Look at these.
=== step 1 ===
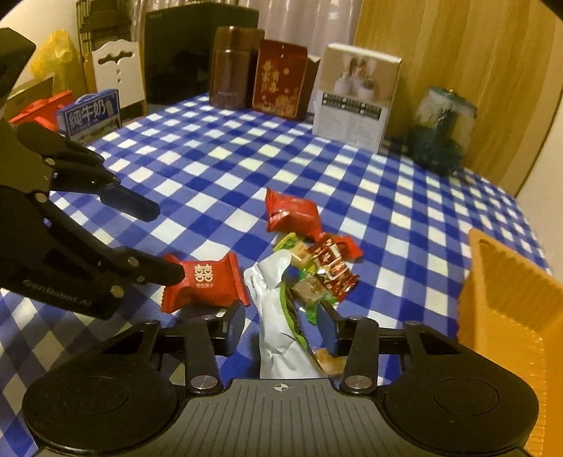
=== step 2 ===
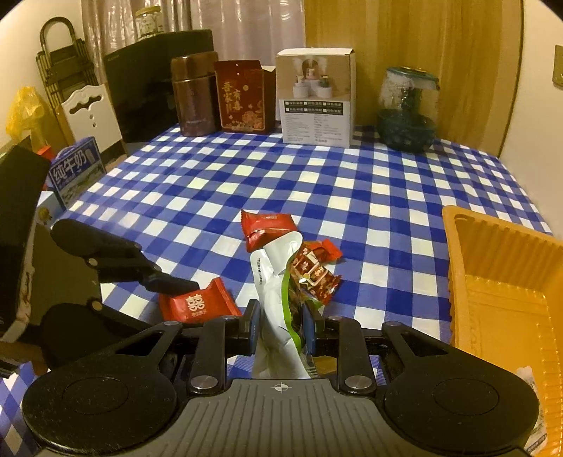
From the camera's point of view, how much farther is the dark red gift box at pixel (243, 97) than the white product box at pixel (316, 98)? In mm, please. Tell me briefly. Close to 66 mm.
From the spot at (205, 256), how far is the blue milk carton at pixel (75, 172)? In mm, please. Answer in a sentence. I get 761 mm.
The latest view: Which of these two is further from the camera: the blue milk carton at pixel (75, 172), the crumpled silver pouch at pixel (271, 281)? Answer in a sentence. It's the blue milk carton.
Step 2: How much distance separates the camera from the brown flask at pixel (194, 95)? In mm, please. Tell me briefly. 487 mm from the camera.
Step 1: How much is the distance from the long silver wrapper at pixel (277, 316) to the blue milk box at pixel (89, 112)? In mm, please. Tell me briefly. About 882 mm, straight-line.
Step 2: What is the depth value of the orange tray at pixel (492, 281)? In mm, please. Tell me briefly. Approximately 222 mm.
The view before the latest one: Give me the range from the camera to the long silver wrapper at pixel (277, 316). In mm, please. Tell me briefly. 173 mm or so.
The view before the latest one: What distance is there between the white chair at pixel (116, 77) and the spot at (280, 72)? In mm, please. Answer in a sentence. The distance is about 1119 mm.
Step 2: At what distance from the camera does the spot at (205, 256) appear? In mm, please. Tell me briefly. Approximately 281 mm.
